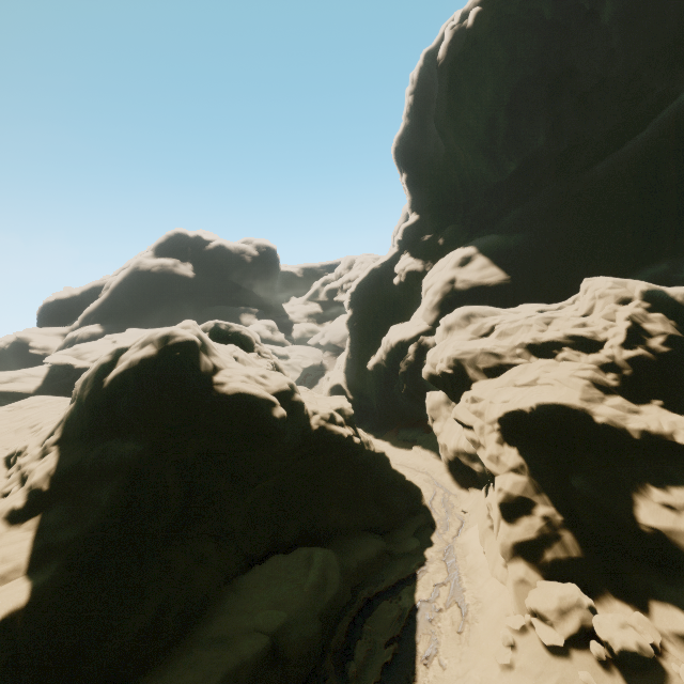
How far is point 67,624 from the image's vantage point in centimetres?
795

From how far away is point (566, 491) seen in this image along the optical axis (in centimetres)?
1227

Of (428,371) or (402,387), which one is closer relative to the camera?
(428,371)

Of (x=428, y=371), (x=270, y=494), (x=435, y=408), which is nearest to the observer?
(x=270, y=494)

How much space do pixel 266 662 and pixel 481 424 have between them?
1138cm

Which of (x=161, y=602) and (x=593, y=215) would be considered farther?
(x=593, y=215)

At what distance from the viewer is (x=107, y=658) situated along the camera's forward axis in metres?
8.45

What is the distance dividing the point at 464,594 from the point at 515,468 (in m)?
4.96

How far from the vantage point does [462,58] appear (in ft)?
108

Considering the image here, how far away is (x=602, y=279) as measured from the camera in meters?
16.2

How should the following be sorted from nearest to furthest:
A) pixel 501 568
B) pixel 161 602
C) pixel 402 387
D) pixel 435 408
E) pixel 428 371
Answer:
pixel 161 602 → pixel 501 568 → pixel 428 371 → pixel 435 408 → pixel 402 387

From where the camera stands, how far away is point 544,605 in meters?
10.2

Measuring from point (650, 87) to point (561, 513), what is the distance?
37.5 metres

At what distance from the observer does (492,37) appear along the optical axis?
3194 cm

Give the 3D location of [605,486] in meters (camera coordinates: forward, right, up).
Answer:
(11.69, 9.00, -4.95)

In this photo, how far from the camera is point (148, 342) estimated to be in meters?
11.3

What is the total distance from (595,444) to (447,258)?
23.8 meters

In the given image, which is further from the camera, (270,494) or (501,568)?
(270,494)

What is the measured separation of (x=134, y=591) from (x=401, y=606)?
9076 millimetres

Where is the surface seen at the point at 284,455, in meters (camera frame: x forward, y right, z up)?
(13.88, -2.32, -4.62)

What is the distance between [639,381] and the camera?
527 inches

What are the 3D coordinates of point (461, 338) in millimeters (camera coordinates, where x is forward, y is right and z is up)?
(20422, 7116, 223)

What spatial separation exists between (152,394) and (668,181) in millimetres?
35697
